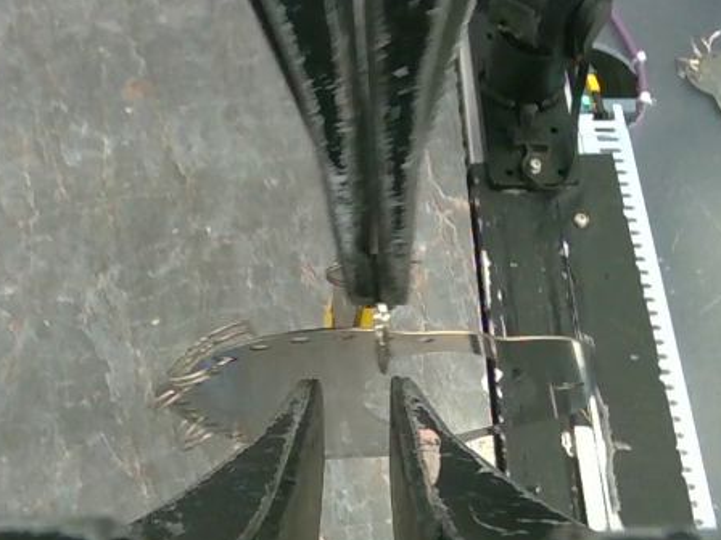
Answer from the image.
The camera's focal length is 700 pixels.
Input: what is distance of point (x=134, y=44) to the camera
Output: I'd say 59.7 cm.
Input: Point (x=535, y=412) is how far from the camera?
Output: Looks like 44.9 cm.
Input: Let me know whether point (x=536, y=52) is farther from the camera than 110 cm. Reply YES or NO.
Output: NO
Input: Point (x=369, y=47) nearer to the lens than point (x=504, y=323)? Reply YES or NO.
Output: YES
